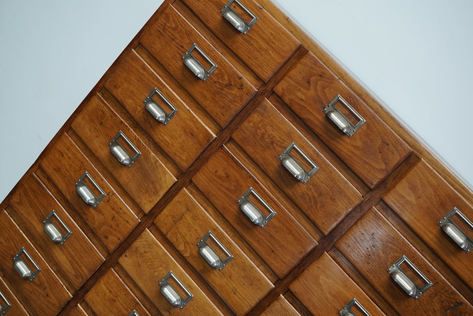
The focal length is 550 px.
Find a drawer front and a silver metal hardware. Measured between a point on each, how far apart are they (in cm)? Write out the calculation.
Drawer front: at (363, 142), depth ≈ 105.0 cm
Silver metal hardware: at (407, 279), depth ≈ 101.4 cm
Offset in the image plane ≈ 26.1 cm
Depth offset = 105.0 - 101.4 = 3.6 cm
Straight-line distance = √(offset in the image plane² + depth offset²) = √(26.1² + 3.6²) = 26.3 cm
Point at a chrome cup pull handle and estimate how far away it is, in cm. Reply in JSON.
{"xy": [212, 253], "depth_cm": 112.2}
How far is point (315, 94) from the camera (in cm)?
107.7
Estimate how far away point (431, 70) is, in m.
1.367
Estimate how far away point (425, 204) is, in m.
1.014
